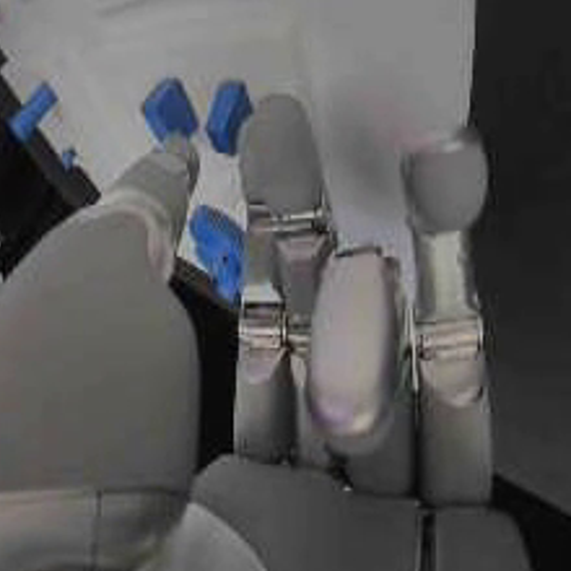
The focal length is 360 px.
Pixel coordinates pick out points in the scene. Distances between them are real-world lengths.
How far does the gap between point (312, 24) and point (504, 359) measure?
0.158 m

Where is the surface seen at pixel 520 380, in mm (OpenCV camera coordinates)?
(128, 42, 168)

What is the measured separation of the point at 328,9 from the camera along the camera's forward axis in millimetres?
87

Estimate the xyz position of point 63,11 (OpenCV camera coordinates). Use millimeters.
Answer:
(-118, -121, 143)

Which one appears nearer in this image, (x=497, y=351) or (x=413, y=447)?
(x=413, y=447)

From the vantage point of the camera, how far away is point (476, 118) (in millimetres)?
92

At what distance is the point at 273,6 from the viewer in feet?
0.309

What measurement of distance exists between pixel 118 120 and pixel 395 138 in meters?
0.174

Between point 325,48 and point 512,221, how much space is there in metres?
0.078

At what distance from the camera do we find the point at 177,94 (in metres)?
0.130

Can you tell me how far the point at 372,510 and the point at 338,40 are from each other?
0.330ft

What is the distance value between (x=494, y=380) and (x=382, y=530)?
0.497ft

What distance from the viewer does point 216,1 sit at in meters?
0.101

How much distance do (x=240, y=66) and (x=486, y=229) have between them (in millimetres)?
101

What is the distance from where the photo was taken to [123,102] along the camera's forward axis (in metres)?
0.177

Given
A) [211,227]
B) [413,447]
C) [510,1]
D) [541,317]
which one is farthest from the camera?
[211,227]

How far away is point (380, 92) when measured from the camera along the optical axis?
0.099m

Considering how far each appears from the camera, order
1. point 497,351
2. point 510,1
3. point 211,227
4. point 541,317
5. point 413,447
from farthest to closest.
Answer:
1. point 211,227
2. point 497,351
3. point 541,317
4. point 413,447
5. point 510,1

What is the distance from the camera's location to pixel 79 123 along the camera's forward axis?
22.8 cm

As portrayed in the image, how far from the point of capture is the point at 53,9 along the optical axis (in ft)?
0.477

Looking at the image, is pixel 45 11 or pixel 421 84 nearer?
pixel 421 84

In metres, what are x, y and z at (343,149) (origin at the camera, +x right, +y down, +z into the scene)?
(0.022, -0.039, 0.125)
